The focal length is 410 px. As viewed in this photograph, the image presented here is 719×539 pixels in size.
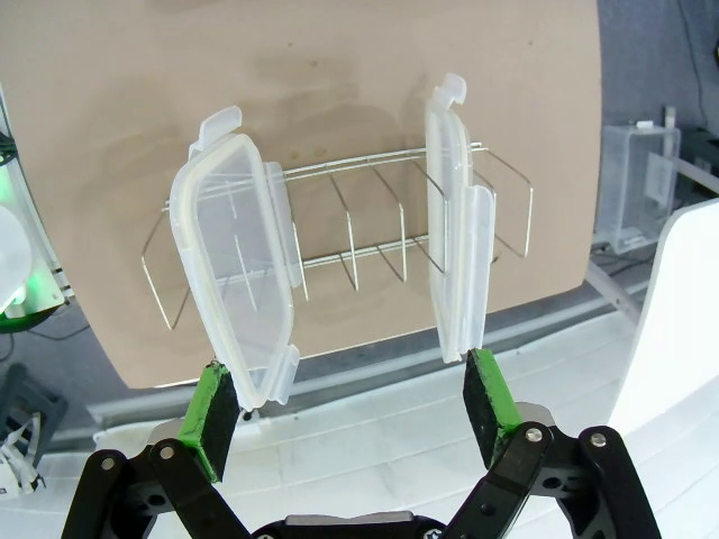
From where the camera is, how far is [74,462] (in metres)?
1.515

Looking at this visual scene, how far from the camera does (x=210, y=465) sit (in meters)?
0.097

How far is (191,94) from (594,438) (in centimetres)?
35.8

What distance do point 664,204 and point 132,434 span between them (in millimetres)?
2614

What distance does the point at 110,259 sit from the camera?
0.354 metres

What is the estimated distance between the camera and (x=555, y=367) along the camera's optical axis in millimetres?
1661

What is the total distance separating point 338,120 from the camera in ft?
1.111

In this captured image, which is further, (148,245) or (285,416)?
(285,416)

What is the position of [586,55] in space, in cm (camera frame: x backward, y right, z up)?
(-34.0, 23.5, 23.3)

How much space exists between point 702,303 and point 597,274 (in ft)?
0.926

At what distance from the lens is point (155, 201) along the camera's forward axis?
1.113 ft

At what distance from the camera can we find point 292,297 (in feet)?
1.344

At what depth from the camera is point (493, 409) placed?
9.9cm

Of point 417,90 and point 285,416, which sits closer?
point 417,90

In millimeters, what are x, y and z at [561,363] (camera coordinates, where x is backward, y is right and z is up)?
(-1671, 892, -393)

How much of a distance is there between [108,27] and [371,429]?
60.72 inches

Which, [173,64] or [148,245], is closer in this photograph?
[173,64]
